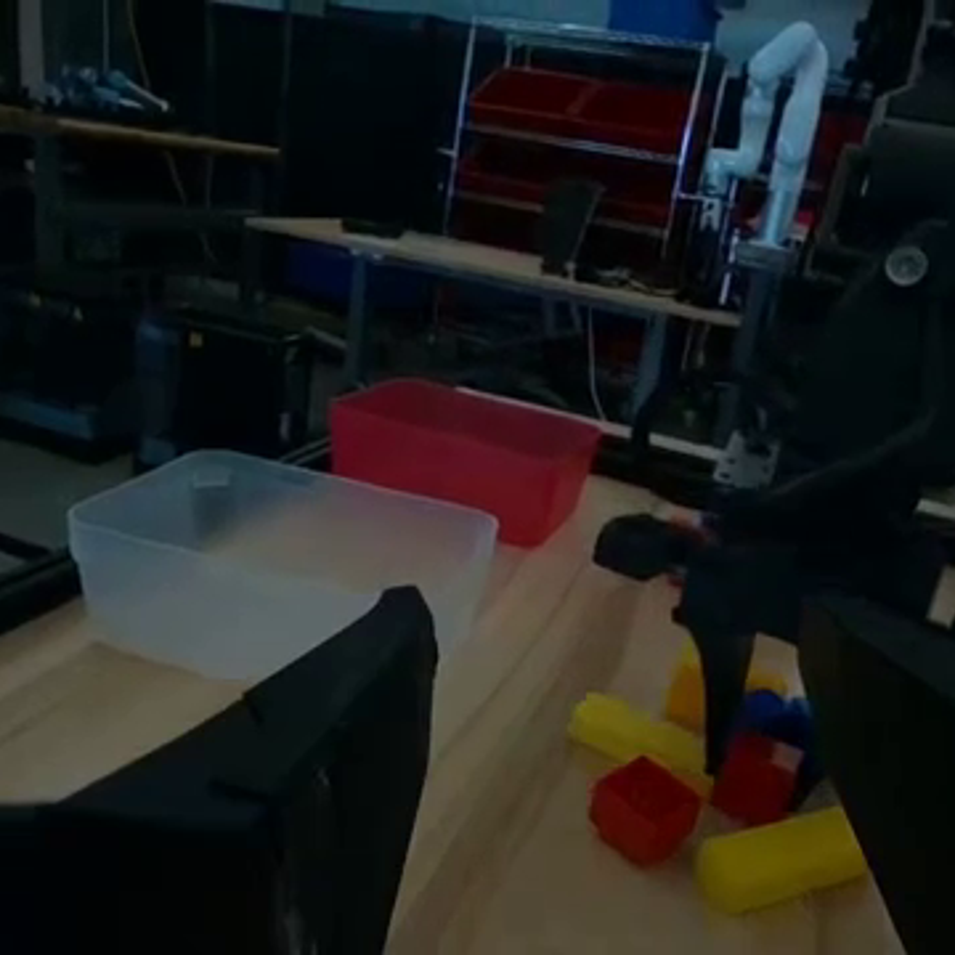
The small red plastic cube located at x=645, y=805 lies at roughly 13 in from the camera.
